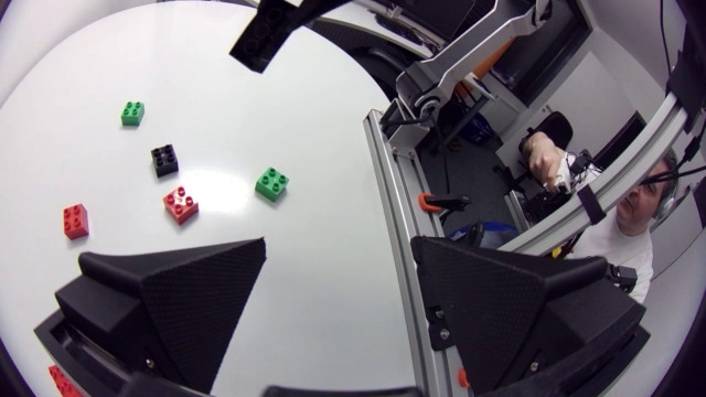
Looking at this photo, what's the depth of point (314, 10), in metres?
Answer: Looks like 0.157 m.
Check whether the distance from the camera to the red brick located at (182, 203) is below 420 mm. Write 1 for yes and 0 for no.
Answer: 1
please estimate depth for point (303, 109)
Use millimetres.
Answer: Somewhere near 449 mm.
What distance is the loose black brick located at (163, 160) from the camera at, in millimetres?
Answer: It's roughly 251 mm from the lens.
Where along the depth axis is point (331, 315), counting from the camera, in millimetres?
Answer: Somewhere near 254 mm.
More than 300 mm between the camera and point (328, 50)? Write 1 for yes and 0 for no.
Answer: 1
